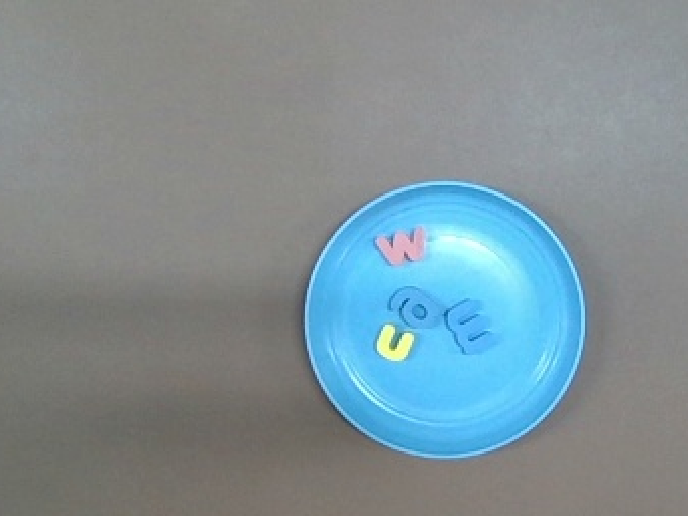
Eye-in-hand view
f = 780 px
Relative to the camera, the spot at (41, 65) sits at a depth of 59.4 cm.
The spot at (600, 208) is at a depth of 54.5 cm.
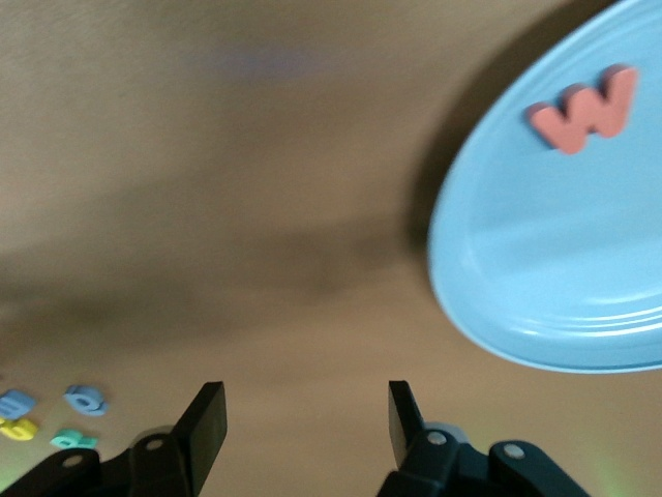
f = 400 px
Relative to the camera, the spot at (465, 316) sits at a depth of 20.6 cm.
The spot at (88, 195) is at a depth of 20.0 cm.
